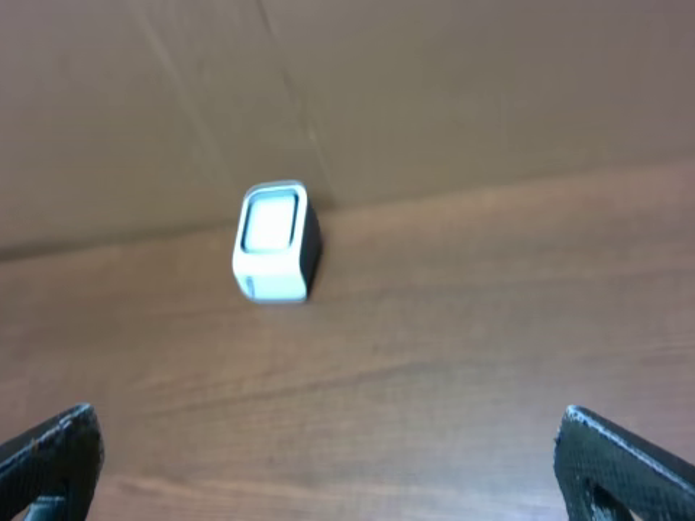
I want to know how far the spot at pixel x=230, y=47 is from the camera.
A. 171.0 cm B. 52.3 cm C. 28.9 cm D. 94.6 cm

B.

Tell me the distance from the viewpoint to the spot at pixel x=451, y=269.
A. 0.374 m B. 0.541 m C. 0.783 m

B.

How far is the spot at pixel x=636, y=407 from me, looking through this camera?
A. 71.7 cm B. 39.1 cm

B.

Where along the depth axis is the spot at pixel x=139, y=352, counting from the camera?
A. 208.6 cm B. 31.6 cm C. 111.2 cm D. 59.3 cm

D.

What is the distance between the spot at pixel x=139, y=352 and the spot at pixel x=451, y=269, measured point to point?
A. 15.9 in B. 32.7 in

A.

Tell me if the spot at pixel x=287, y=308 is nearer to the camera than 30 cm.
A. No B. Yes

A.

